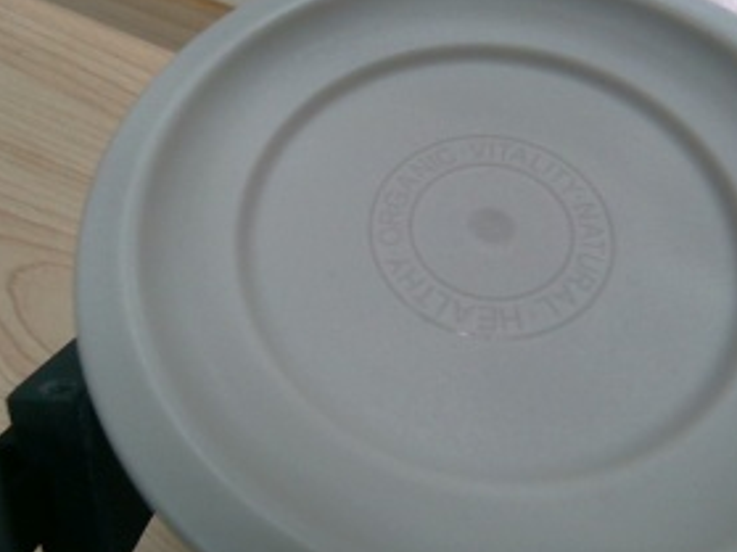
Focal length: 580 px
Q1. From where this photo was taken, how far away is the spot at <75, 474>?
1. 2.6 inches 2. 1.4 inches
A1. 1. 2.6 inches

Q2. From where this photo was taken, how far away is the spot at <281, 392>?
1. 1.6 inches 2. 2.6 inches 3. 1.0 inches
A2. 2. 2.6 inches

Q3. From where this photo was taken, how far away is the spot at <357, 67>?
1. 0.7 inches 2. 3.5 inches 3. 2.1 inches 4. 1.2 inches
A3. 2. 3.5 inches

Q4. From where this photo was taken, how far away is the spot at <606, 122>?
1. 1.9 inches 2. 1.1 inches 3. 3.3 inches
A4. 3. 3.3 inches

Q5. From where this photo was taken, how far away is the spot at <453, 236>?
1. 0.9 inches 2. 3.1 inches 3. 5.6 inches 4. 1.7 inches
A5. 2. 3.1 inches

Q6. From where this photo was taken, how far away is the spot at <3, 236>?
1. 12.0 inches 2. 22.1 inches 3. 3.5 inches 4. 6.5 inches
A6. 4. 6.5 inches

